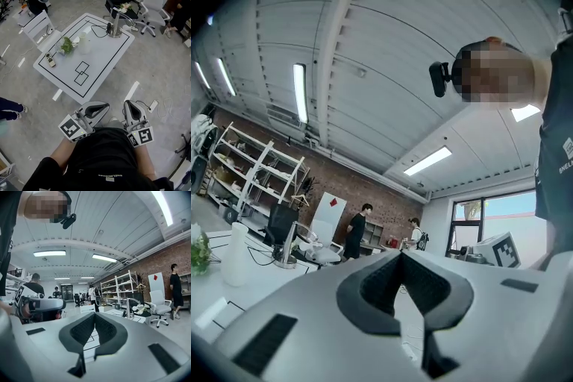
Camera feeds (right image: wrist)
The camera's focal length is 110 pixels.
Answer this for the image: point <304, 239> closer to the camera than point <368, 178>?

Yes.

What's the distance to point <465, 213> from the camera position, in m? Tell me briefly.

Maybe 2.63 metres.

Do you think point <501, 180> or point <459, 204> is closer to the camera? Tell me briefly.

It's point <501, 180>.

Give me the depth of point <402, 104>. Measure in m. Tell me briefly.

Somewhere near 1.44 metres.

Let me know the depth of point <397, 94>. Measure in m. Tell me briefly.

Roughly 1.32 metres.

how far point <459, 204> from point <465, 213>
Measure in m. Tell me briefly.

I get 0.40 metres.

